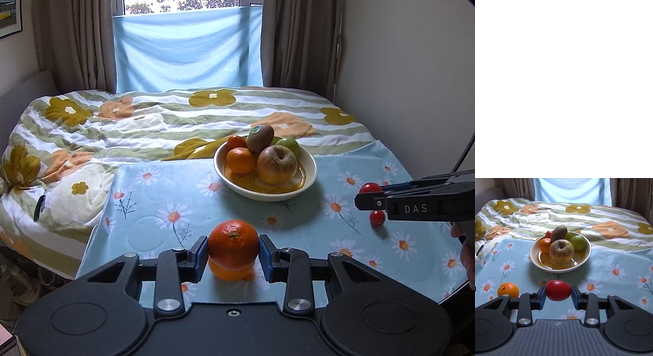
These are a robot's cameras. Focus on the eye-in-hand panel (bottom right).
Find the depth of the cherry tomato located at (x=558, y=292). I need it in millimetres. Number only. 128
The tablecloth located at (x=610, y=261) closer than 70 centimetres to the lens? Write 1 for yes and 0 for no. 1
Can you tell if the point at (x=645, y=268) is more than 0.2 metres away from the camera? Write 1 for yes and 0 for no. 1
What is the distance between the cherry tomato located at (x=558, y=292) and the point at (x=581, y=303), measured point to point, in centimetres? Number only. 3.7
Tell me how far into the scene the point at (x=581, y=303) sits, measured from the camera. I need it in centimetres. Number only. 9.8
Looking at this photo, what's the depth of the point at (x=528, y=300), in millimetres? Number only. 85
